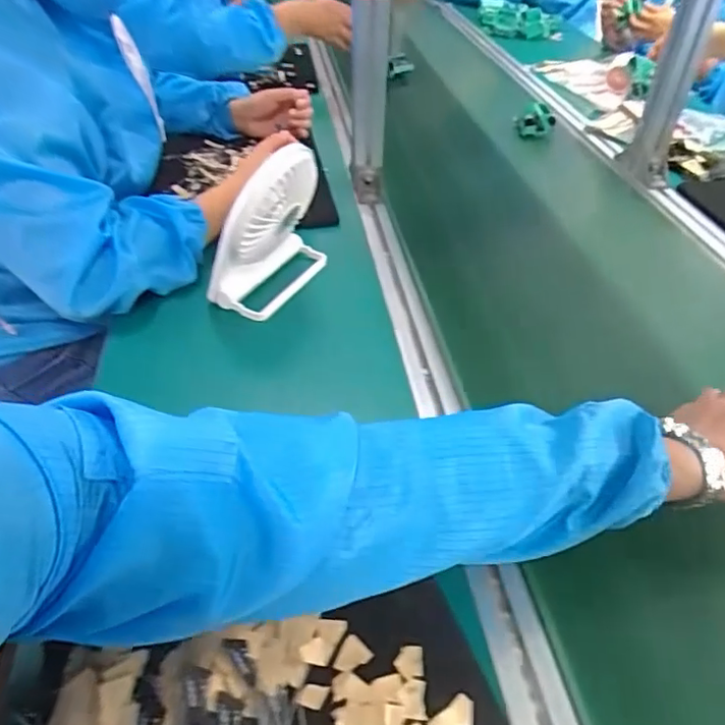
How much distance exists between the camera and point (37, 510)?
0.244 metres

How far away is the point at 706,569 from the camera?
454 millimetres

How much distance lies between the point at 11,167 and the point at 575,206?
2.830 ft

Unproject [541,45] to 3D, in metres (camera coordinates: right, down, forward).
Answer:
(0.506, -0.898, 1.647)

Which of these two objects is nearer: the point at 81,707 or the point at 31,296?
the point at 81,707

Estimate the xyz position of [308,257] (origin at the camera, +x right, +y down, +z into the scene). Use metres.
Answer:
(-0.067, -0.129, 0.714)

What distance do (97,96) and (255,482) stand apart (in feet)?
2.003

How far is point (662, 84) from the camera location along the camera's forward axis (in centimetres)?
81.9

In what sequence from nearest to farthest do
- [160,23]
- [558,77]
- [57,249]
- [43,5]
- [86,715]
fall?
[86,715], [57,249], [43,5], [160,23], [558,77]

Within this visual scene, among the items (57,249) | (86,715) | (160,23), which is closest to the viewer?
(86,715)

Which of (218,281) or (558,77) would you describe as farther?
(558,77)

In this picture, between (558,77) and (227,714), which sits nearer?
(227,714)

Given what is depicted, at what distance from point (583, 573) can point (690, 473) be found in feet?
0.487

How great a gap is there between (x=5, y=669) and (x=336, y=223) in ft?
1.967

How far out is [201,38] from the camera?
45.49 inches

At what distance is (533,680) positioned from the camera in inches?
14.69

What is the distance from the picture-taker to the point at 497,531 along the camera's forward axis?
0.335m

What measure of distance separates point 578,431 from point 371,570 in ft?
0.523

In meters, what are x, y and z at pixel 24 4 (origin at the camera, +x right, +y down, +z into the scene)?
(-0.365, -0.387, 0.630)

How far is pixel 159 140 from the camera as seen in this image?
86.3cm

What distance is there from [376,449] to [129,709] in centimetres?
19.4

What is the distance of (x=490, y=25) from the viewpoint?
165.7cm

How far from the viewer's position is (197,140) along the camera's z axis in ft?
3.180
